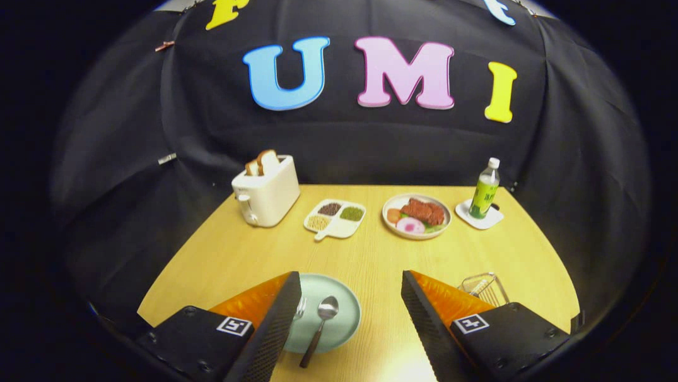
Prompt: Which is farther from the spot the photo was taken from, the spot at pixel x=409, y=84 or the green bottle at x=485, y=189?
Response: The spot at pixel x=409, y=84

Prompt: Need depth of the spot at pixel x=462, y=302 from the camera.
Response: About 8 centimetres

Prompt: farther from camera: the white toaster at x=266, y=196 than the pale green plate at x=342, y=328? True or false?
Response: True

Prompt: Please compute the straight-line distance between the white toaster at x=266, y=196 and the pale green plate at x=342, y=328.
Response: About 43 centimetres

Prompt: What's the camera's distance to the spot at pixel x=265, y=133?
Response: About 77 centimetres

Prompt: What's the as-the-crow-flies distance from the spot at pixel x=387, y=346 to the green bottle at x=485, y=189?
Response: About 49 centimetres

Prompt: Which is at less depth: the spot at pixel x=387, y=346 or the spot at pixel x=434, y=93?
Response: The spot at pixel x=387, y=346

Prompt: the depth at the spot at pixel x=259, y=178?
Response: About 58 centimetres

